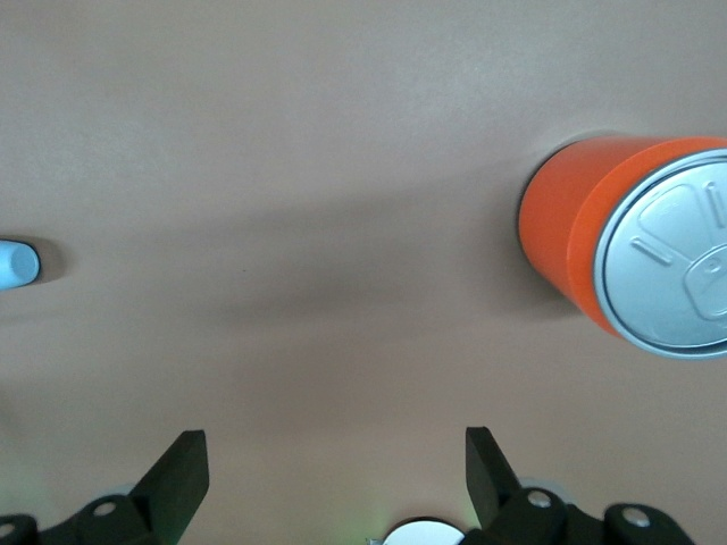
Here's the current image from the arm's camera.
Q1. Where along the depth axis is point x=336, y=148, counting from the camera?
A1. 51.6 cm.

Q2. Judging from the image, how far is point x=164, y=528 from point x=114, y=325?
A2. 57.7 cm.

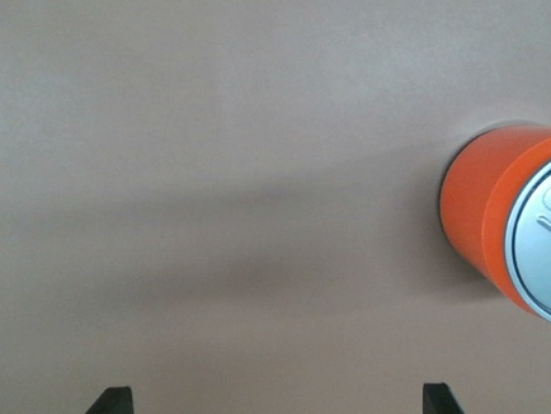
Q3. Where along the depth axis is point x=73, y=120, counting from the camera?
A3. 61.7 cm.

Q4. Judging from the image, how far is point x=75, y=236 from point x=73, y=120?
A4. 14.7 cm.

